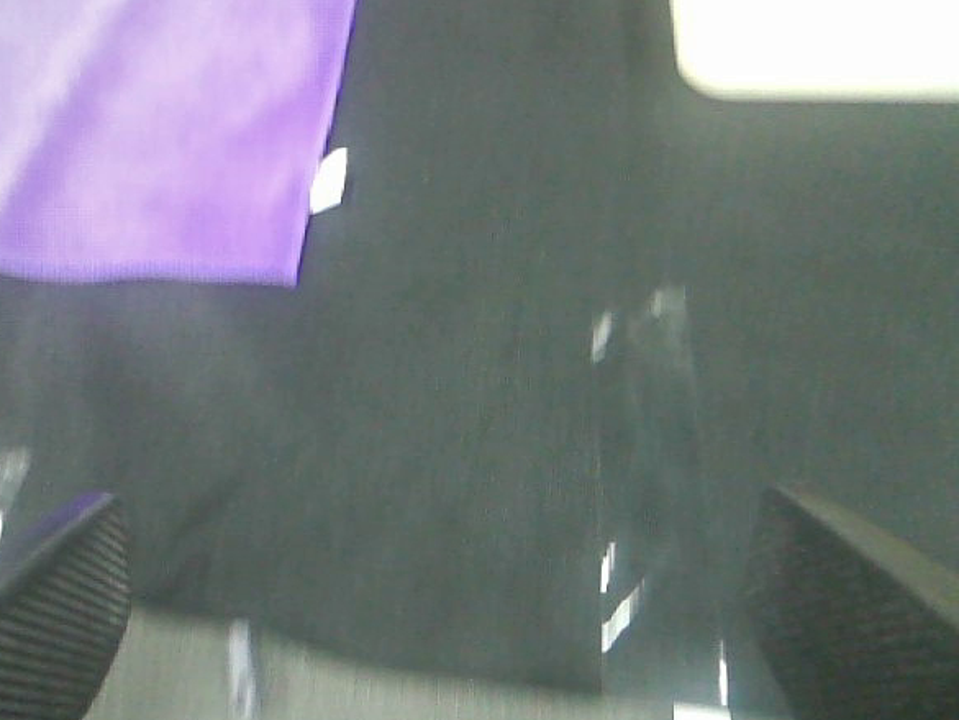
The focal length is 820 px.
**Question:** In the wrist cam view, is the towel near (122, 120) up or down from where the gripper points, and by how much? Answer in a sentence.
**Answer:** The vertical component of the towel near (122, 120)'s offset from the gripper axis, in the wrist image, is 2 cm up.

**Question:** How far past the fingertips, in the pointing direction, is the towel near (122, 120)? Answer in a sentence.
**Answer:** The towel near (122, 120) lies ahead of the gripper tips, along the gripper axis, by 39 cm.

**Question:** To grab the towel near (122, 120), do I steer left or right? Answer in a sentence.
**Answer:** For alignment with the towel near (122, 120), the direction of travel is left.

